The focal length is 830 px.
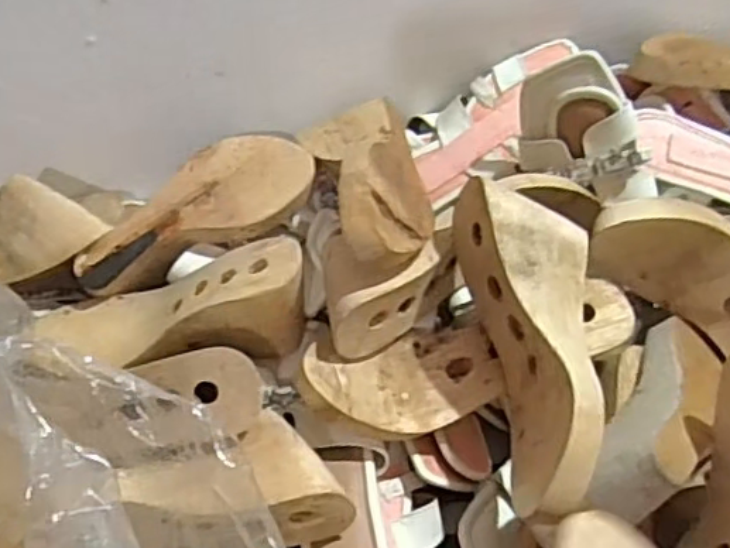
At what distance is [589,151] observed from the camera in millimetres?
630

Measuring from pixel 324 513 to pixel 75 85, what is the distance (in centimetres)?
38.8

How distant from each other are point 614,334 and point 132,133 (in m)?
0.41

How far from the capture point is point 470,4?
68.1 centimetres

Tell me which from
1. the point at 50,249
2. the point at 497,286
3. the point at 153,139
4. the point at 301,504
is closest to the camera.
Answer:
the point at 301,504

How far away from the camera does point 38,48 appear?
63.5 cm

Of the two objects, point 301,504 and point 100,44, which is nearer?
point 301,504

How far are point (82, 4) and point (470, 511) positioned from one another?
0.47 m

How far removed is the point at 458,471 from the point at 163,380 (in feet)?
0.71

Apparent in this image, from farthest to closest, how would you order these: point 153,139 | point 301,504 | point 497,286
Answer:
point 153,139, point 497,286, point 301,504

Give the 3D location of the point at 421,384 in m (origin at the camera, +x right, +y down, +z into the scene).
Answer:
(0.040, 0.078, 0.592)

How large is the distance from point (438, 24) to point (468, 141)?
9.9 centimetres

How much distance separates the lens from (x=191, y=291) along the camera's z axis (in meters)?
0.61

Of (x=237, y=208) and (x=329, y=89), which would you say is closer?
(x=237, y=208)

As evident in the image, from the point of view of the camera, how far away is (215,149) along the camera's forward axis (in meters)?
0.65

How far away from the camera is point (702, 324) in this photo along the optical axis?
62.9 cm

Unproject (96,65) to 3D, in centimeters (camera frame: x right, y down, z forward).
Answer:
(-21.0, -16.3, 64.5)

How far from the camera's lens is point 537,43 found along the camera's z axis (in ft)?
2.33

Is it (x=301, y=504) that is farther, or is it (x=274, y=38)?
(x=274, y=38)

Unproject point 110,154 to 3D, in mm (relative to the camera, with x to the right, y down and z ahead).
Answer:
(-215, -101, 698)

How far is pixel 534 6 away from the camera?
27.01 inches

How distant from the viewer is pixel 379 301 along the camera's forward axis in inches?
21.98

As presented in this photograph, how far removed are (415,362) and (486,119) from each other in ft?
0.73
